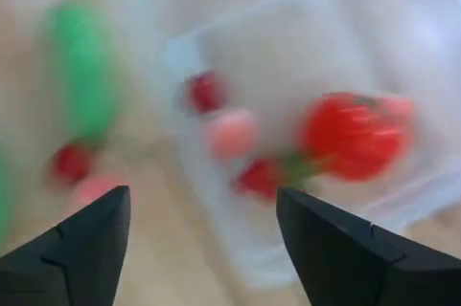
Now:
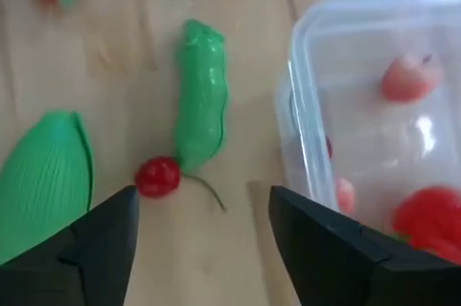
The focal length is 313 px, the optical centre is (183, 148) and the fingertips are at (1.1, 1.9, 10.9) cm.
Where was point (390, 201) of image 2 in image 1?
[296, 117]
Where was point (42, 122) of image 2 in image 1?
out of view
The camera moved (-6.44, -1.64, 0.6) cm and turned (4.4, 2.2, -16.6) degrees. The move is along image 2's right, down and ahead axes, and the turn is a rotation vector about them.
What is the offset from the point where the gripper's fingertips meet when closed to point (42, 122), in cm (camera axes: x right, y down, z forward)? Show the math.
Same point in image 1: out of view, so can't triangulate
Depth ~ 16.7 cm
Right of the camera = (x - centre x) * depth / focal length = (42 - 183) * 16.7 / 313 = -7.5 cm
Down from the camera = (y - centre y) * depth / focal length = (122 - 148) * 16.7 / 313 = -1.4 cm
From the fingertips = (right, down, depth) - fingertips = (-7.5, -1.4, 16.7) - (1.1, 1.9, 10.9) = (-8.6, -3.3, 5.8) cm
Between the fingers? no
